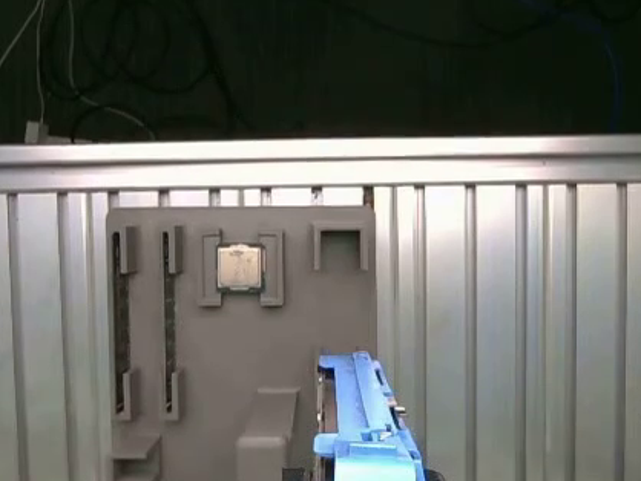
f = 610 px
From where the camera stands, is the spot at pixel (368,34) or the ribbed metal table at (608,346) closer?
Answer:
It's the ribbed metal table at (608,346).
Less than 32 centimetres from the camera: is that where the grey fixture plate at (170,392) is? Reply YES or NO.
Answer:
NO
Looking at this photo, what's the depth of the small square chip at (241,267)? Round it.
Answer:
Approximately 46 centimetres.
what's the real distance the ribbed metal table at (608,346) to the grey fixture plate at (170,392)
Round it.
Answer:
Looks like 34 centimetres.
